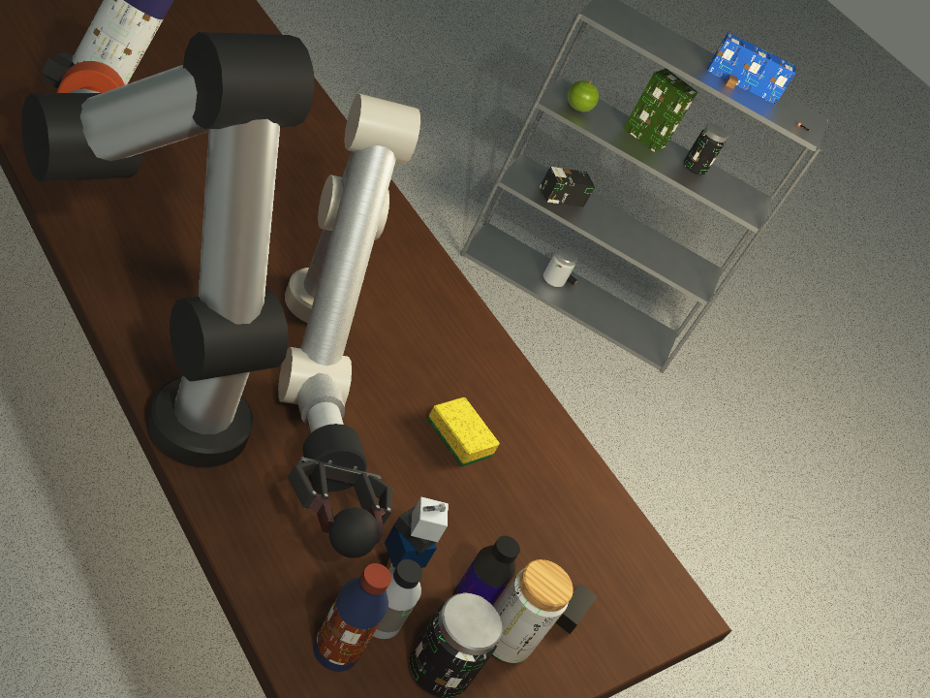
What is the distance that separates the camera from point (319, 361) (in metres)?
1.433

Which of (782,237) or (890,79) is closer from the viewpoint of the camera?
(782,237)

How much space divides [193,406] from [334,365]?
8.01 inches

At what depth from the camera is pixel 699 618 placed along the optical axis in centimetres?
148.1

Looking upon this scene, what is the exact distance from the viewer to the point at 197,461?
1341 mm

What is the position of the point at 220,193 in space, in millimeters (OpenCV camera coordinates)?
(-260, -165, 1175)

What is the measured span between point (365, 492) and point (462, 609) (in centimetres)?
19.0

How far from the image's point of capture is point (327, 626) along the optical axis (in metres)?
1.198

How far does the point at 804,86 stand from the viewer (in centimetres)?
473.8

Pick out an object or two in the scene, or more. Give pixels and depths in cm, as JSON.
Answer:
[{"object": "jar", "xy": [531, 609], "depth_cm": 124.6}]

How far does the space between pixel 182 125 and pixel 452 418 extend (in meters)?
0.566

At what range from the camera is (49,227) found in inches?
60.80

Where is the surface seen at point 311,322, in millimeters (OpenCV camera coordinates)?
(-199, -35, 1438)

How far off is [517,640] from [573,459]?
0.384 m

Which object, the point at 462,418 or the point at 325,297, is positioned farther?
the point at 462,418

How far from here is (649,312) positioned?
3130 millimetres

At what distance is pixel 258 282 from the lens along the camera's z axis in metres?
1.234

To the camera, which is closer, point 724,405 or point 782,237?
point 724,405
